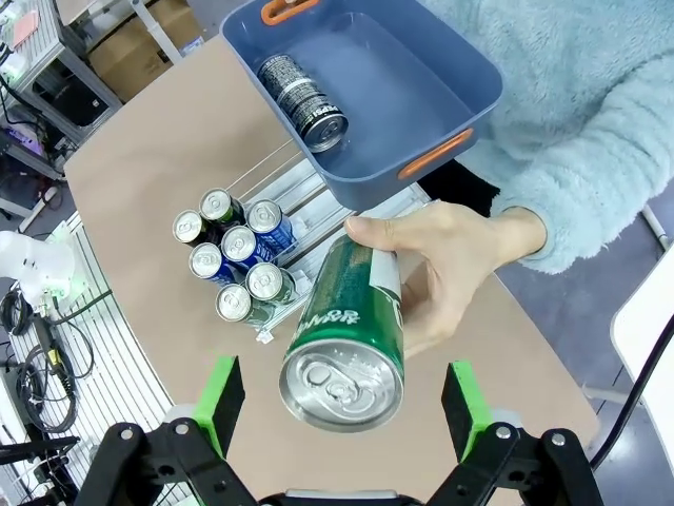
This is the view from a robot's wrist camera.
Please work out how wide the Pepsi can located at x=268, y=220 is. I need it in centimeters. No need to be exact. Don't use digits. Five centimetres.
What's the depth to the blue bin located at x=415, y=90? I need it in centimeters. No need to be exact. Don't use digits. Forty centimetres.
